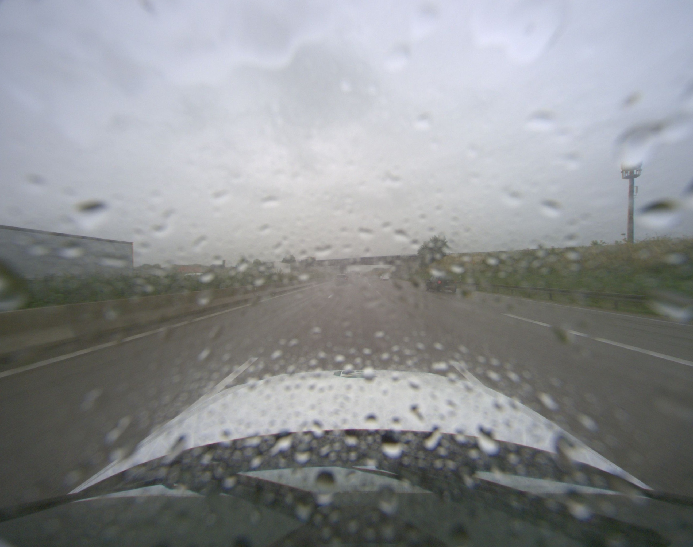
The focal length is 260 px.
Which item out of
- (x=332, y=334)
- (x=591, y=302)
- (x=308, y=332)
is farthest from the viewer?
(x=591, y=302)

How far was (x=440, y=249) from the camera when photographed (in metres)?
67.7

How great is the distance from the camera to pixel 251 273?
1927cm

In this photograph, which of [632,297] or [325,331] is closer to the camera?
[325,331]

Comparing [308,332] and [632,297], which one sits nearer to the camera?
[308,332]

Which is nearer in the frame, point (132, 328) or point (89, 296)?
point (89, 296)

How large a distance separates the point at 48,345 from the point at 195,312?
4961mm

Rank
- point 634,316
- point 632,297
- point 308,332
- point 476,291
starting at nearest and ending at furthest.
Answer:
point 308,332 → point 634,316 → point 632,297 → point 476,291

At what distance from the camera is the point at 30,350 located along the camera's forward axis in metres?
5.29

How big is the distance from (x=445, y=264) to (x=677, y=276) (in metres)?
42.8

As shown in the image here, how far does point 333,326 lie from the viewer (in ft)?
24.8

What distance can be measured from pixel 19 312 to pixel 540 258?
32.0m

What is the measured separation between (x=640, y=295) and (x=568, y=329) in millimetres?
10894

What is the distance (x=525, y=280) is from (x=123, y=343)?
27212 millimetres

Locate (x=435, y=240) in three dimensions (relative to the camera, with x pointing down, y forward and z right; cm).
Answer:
(-816, 6845, 2224)

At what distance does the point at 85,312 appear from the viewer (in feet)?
21.3

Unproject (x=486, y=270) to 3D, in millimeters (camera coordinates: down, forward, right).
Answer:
(-126, 32828, 17164)

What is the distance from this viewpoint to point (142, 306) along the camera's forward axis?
826 centimetres

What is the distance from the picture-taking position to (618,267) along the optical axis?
16428mm

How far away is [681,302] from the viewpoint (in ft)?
30.9

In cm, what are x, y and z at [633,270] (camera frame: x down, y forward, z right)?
(-9, 1535, 1670)

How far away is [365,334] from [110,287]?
7.95 meters

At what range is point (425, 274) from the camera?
6036 cm
